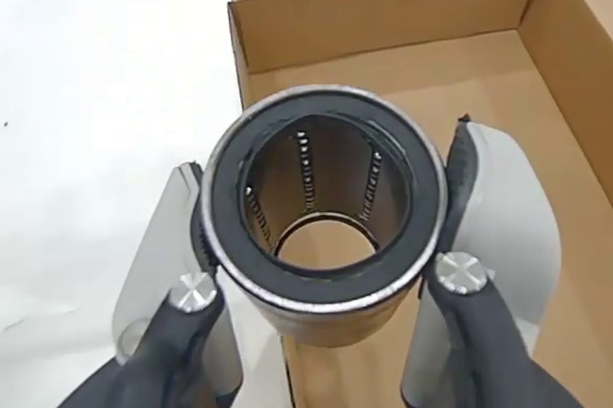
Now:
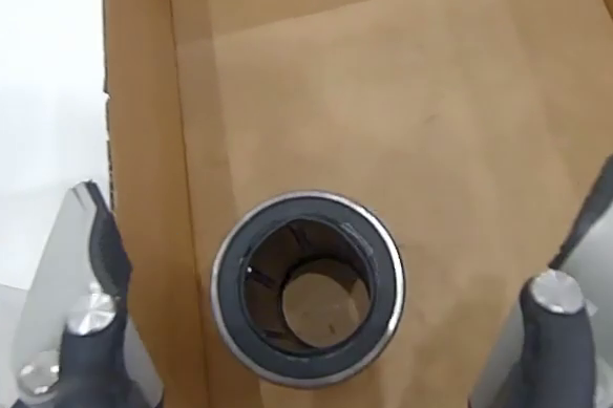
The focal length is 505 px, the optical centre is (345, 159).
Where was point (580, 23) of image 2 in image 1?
[539, 111]
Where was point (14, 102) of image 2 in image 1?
[126, 160]
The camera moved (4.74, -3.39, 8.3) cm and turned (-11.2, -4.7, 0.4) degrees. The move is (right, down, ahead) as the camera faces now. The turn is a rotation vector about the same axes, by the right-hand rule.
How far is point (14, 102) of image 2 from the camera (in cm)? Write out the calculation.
Match in image 1: (126, 160)
Lens distortion: small
With the camera's turn undone = (126, 160) rotated by (11.2, 4.7, -0.4) degrees = (170, 63)
Parallax in x = 170 - 14 = 156 px
Pixels from centre = 170 - 345 = -175 px
Depth = (focal length · move right - pixels from centre · move ahead) / parallax = (505 · 4.74 - (-175) · 8.3) / 156 = (2393.7 - (-1452.5)) / 156 = 3846.2 / 156 = 24.7 cm
